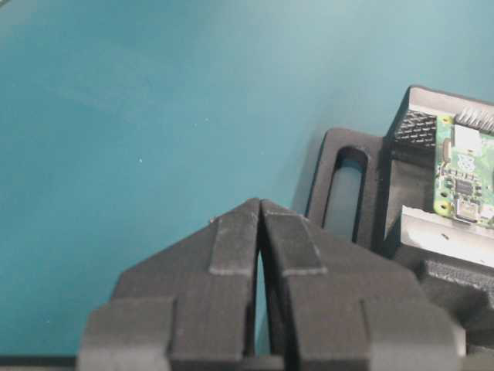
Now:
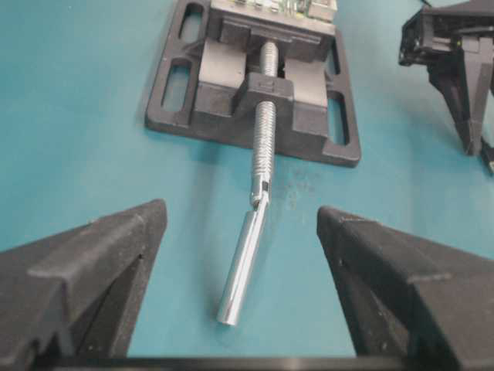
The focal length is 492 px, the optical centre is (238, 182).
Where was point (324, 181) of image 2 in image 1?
out of view
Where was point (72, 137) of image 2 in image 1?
out of view
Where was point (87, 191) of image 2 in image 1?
out of view
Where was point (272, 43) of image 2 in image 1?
out of view
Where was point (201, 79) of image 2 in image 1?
out of view
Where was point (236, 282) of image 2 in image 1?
out of view
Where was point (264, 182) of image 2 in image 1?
out of view
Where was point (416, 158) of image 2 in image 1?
out of view
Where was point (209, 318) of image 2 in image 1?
out of view
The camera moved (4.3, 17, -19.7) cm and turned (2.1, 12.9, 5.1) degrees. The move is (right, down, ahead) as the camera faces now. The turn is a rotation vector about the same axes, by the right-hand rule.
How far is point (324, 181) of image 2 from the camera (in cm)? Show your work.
In image 1: out of view, so can't triangulate
Estimated depth: about 35.9 cm
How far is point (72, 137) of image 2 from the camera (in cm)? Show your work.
In image 1: out of view, so can't triangulate
Estimated depth: about 33.3 cm
